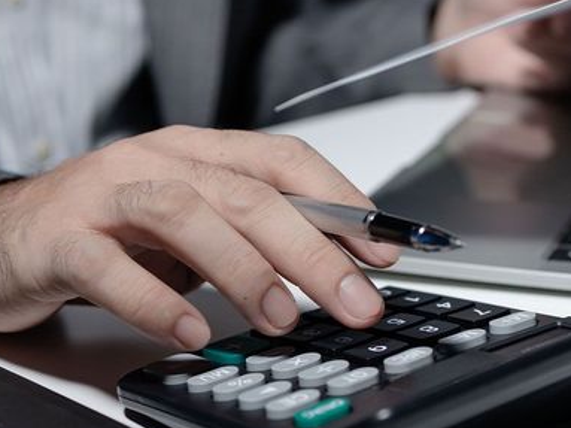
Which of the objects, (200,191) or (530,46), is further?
(530,46)

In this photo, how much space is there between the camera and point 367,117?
883 millimetres

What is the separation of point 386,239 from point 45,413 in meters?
0.13

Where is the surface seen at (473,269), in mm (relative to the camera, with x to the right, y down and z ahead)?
(84, 25, 521)

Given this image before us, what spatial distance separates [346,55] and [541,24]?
0.22 metres

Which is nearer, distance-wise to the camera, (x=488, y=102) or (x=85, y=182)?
(x=85, y=182)

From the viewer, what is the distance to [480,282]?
1.72ft

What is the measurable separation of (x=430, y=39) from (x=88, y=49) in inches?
11.4

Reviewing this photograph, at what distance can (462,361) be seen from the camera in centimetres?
36

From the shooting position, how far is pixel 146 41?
39.9 inches

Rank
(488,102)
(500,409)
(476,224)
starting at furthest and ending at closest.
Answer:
1. (488,102)
2. (476,224)
3. (500,409)

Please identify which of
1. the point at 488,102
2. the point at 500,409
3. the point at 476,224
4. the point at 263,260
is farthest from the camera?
the point at 488,102

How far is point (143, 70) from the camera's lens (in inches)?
40.7

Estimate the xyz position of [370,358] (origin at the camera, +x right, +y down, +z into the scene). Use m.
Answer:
(0.03, 0.05, 0.37)

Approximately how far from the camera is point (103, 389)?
0.44 metres

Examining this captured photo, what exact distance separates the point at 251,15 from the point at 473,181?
0.56 meters

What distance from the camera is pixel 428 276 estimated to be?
21.1 inches

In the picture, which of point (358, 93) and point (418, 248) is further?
point (358, 93)

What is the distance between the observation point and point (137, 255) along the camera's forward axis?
477 millimetres

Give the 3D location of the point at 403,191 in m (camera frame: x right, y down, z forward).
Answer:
(0.06, -0.01, 0.64)

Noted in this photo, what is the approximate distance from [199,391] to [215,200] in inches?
3.5

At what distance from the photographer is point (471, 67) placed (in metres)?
0.94

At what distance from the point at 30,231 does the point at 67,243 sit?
0.07ft
